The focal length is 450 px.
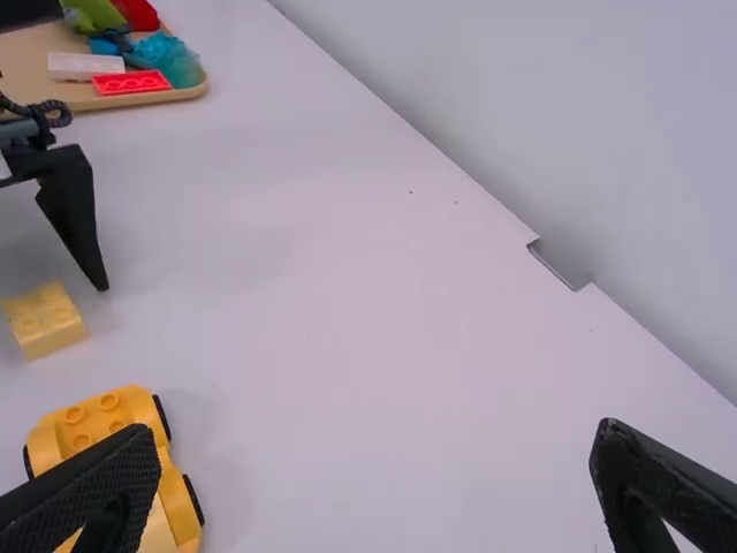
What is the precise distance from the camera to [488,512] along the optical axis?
0.882 feet

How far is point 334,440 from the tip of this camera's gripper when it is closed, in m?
0.190

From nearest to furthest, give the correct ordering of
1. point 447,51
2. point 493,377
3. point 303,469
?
1. point 303,469
2. point 493,377
3. point 447,51

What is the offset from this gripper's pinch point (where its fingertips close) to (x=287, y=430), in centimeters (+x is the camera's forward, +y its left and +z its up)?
(17.6, 5.0, -5.4)

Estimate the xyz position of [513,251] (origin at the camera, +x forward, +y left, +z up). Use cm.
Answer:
(44.0, -13.9, 2.9)

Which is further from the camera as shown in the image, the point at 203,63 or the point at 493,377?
the point at 203,63

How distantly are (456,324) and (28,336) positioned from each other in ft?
0.927

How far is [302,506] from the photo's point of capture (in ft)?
0.806

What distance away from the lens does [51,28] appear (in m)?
0.482

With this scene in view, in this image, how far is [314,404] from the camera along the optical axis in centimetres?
28.5

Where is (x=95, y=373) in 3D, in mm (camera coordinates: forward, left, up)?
(264, 162, -54)

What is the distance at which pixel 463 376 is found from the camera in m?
0.329

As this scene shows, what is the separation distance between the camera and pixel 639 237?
41.1cm

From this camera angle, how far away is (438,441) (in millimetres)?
290

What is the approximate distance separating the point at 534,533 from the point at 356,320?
0.581 feet

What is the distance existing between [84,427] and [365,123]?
420 millimetres

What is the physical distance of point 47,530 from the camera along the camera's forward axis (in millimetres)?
65

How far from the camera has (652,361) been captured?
389mm

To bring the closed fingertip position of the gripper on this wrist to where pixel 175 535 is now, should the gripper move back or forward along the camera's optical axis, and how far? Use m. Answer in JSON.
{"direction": "forward", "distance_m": 0.105}

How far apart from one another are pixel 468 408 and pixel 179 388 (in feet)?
0.620

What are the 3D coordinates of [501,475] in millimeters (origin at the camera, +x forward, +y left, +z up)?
(286, -84, -123)

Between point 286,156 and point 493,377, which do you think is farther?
point 286,156

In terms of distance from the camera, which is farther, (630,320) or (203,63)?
(203,63)

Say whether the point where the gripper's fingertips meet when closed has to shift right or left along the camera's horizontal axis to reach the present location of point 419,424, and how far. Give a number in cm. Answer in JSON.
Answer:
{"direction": "right", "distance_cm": 3.2}

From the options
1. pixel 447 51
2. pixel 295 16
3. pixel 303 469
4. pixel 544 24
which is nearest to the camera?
pixel 303 469

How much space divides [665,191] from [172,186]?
0.419 meters

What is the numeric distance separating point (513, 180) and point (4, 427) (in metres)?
0.472
